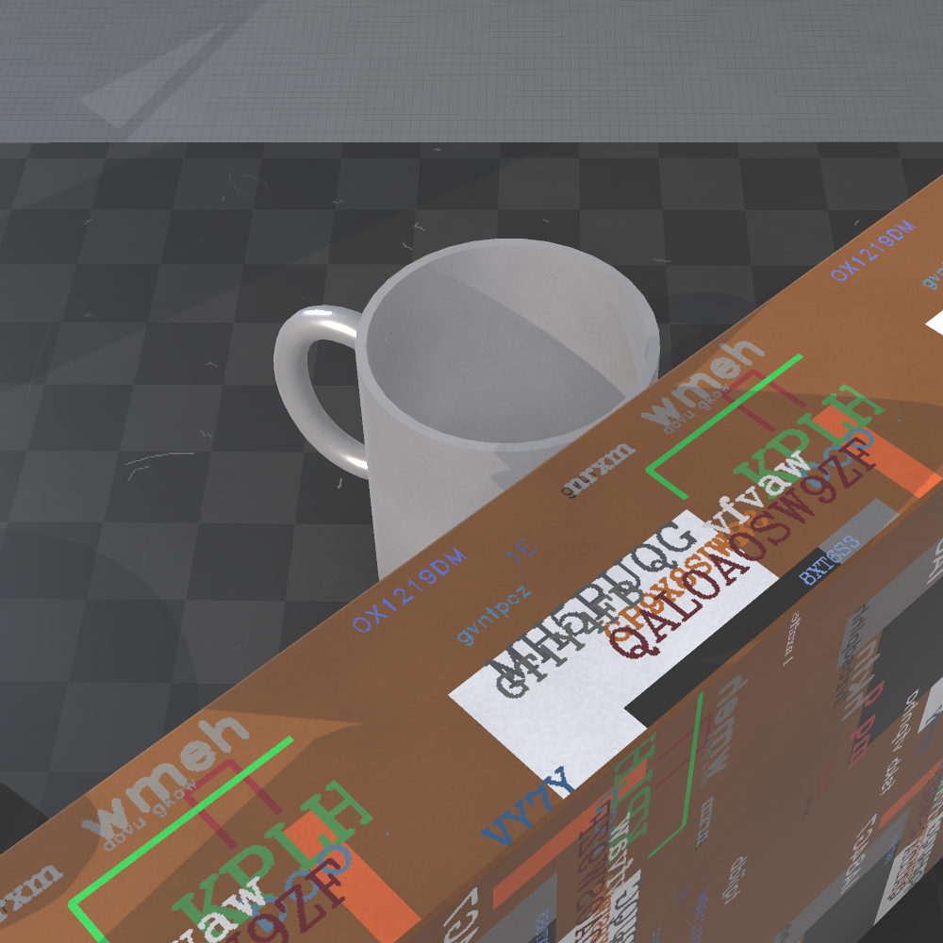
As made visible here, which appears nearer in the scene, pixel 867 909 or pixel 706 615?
pixel 706 615

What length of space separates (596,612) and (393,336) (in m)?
0.227

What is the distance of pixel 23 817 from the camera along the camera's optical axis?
0.485 meters

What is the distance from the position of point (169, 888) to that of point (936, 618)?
6.43 inches

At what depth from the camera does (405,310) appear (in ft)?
1.623

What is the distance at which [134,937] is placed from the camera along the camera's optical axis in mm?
245

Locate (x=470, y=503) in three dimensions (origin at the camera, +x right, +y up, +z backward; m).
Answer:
(0.000, -0.008, -0.459)

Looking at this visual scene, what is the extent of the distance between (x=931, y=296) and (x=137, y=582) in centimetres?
29.2

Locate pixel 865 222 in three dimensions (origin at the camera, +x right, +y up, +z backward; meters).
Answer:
(0.145, 0.092, -0.642)

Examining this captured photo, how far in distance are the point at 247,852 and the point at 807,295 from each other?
15.0cm

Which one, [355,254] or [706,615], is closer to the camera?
[706,615]

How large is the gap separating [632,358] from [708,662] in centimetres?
22.8

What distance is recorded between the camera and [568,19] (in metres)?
2.235

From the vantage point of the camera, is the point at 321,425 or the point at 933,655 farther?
the point at 321,425

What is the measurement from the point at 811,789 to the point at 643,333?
16.7 cm

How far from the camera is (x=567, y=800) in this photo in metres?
0.258

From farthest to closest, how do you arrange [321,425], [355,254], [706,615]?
[355,254] → [321,425] → [706,615]

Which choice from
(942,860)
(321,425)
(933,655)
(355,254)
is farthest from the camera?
(355,254)

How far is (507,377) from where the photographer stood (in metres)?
0.533

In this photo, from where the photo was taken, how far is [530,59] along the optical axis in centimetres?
217.9

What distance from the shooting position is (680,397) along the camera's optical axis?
312 mm

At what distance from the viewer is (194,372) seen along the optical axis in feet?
1.966

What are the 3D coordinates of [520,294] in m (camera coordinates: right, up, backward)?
(0.014, 0.051, -0.507)
